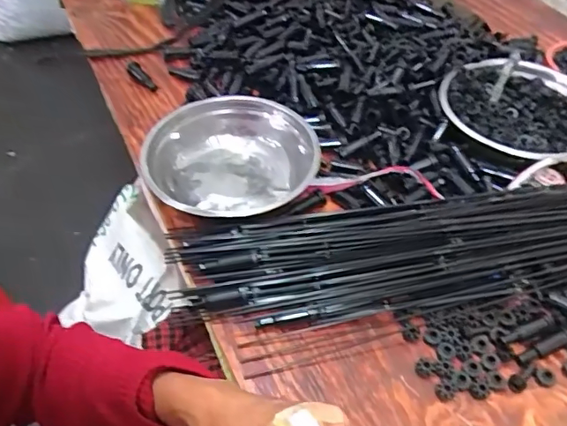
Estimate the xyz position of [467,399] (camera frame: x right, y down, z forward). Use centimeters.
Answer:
(18.5, 18.8, 54.1)

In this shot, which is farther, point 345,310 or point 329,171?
point 329,171

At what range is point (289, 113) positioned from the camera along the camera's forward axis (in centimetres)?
77.9

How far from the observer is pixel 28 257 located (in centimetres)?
172.1

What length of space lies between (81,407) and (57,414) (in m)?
0.032

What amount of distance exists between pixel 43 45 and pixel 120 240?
5.877 ft

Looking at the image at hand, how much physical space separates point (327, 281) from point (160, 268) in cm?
54.5

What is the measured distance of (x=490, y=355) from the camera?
568 mm

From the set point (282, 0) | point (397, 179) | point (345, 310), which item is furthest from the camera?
point (282, 0)

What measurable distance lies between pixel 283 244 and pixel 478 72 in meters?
0.474

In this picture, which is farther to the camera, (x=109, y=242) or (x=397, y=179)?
(x=109, y=242)

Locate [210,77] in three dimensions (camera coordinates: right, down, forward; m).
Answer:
(-0.124, -0.230, 0.907)

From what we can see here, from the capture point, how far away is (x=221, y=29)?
1.008 metres

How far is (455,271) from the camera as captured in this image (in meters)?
0.611

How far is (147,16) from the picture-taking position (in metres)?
1.046

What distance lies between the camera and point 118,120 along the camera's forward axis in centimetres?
87.7

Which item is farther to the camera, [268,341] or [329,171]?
[329,171]

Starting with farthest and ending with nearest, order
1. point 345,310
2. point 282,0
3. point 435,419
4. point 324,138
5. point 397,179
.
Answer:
1. point 282,0
2. point 324,138
3. point 397,179
4. point 345,310
5. point 435,419

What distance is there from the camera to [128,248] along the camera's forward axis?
1097 millimetres

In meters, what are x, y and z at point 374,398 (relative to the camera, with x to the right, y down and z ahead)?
(0.091, 0.186, 0.541)

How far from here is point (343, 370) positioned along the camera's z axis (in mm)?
562

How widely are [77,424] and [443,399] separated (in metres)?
0.345

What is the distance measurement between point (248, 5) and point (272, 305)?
68.6 cm
